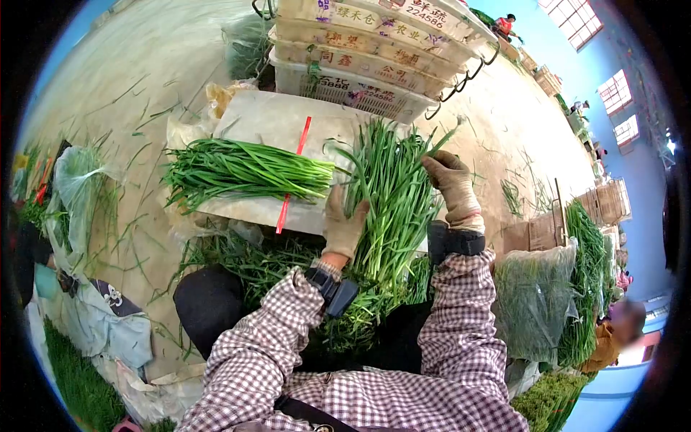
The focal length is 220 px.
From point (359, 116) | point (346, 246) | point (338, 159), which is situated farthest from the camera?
point (359, 116)

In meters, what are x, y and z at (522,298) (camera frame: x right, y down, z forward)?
(0.855, 0.369, 0.752)

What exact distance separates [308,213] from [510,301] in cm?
104.7

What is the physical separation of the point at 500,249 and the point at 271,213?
4.222ft

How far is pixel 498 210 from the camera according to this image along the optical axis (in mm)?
1170

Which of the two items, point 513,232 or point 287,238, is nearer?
point 287,238

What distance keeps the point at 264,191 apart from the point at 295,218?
9.7 cm

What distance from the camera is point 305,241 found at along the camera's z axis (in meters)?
0.601

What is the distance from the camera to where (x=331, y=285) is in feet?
1.201

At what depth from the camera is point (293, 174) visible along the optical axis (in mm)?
480

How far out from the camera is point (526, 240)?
1.212 meters

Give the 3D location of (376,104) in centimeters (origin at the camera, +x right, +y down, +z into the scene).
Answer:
(13.1, -46.5, 78.7)

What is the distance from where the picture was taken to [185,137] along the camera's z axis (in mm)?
576

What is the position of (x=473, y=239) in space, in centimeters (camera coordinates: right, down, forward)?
(19.6, 2.8, 29.3)

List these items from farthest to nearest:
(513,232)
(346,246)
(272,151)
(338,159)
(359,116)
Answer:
(513,232) > (359,116) > (338,159) > (272,151) > (346,246)

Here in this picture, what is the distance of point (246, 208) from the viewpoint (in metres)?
0.483

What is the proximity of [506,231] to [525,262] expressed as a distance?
394 millimetres

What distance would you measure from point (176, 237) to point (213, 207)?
38.3 cm

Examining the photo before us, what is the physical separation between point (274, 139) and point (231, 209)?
8.84 inches

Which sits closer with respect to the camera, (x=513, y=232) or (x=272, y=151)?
(x=272, y=151)

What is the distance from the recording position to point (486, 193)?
1169 millimetres

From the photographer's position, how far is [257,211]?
19.20 inches
